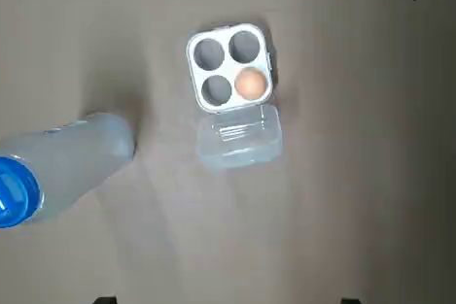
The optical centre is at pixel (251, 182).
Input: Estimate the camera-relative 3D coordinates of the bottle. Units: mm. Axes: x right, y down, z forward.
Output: (-195, -7, 334)
